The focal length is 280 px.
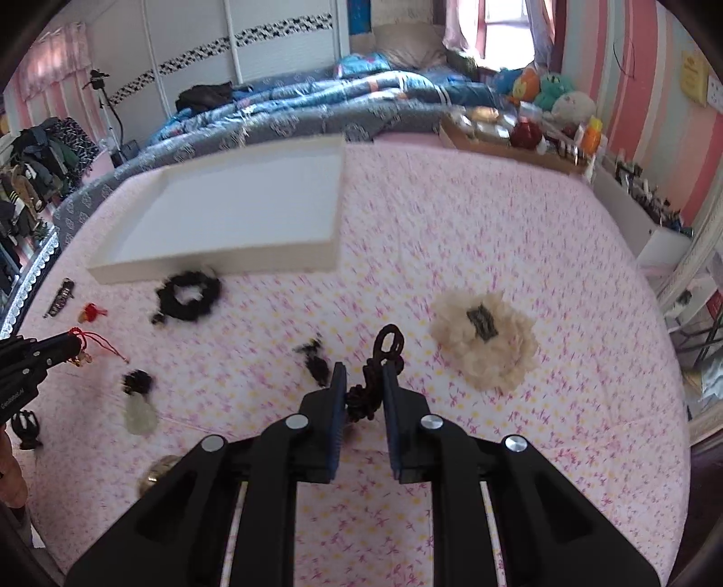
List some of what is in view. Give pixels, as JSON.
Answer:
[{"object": "dark braided cord", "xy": [382, 361]}]

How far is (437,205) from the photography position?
29.3cm

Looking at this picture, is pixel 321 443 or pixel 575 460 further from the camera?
pixel 575 460

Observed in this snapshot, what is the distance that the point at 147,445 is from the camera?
0.141 meters

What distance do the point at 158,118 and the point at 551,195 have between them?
355.9 cm

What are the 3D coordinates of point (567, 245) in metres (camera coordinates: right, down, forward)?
(0.236, -0.059, 0.254)

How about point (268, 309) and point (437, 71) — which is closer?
point (268, 309)

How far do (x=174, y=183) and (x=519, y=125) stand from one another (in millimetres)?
669

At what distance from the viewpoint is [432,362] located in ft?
0.603

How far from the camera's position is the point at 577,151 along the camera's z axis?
1.357 ft

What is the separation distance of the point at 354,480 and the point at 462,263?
0.641ft

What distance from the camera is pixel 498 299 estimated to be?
7.39 inches

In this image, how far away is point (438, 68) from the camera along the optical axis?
1.524 metres

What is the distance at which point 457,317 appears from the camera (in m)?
0.189

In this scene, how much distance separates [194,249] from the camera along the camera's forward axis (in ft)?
0.875

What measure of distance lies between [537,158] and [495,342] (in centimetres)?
48.7

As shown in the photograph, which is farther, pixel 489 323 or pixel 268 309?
pixel 268 309

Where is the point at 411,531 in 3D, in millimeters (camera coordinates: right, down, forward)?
(28, 135, 115)
